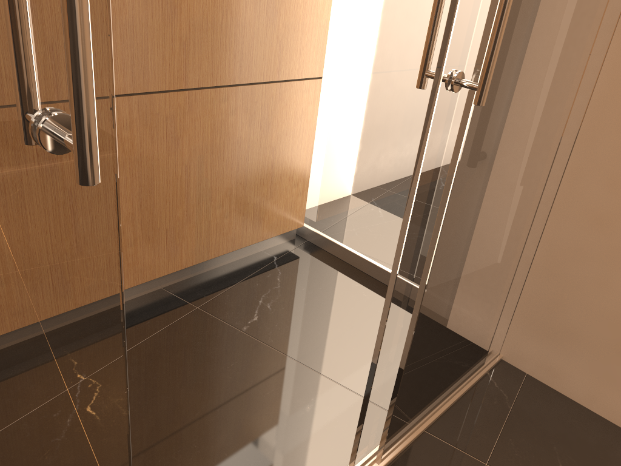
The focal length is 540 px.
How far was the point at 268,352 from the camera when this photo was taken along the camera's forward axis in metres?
2.21

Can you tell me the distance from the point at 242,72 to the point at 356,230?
1021 millimetres

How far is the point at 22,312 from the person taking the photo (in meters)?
0.65

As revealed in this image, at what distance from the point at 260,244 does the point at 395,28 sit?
1.28m

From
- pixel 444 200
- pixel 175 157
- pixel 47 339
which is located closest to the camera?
pixel 47 339

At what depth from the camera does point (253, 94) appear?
238 cm

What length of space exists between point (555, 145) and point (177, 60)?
1387 millimetres

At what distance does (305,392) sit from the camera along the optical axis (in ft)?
6.66

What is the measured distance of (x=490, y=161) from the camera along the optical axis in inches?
56.3

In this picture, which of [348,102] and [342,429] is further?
[348,102]

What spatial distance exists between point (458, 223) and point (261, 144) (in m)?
1.33

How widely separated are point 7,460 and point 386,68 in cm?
217

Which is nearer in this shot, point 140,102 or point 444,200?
point 444,200

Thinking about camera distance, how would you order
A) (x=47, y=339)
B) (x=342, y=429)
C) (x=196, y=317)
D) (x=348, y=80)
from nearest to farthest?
(x=47, y=339), (x=342, y=429), (x=196, y=317), (x=348, y=80)

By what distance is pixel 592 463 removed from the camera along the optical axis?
1894 millimetres

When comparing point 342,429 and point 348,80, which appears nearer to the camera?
point 342,429

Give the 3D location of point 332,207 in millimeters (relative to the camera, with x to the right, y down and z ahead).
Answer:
(120, -140, 2924)

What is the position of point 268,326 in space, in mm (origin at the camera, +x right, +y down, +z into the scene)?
(-182, 411, 2360)

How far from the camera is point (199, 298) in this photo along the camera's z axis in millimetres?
2484

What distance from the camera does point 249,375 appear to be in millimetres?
2075

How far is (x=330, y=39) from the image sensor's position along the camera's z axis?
8.66 feet

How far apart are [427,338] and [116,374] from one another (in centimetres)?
105

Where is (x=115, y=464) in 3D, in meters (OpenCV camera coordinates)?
(-0.32, 0.38, 0.88)
